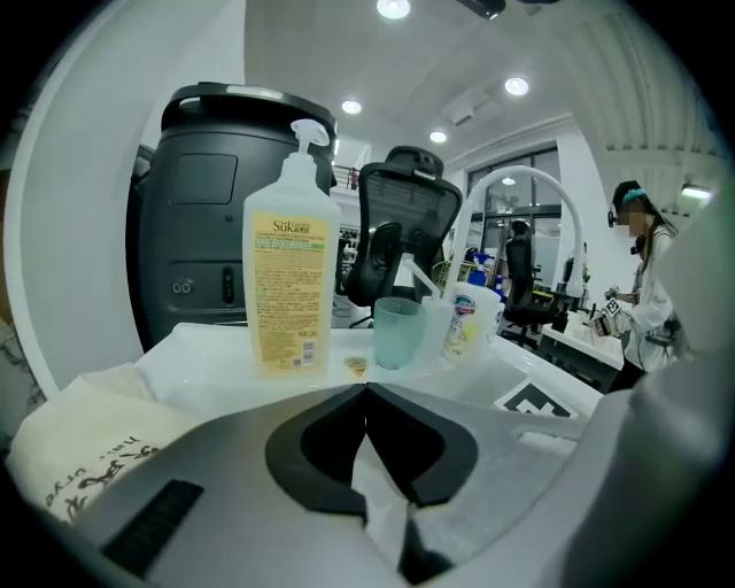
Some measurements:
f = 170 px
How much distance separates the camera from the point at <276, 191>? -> 13.8 cm.
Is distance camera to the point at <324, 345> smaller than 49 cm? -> Yes.
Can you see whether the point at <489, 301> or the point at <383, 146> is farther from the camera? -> The point at <383, 146>.
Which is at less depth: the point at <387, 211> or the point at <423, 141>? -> The point at <387, 211>.
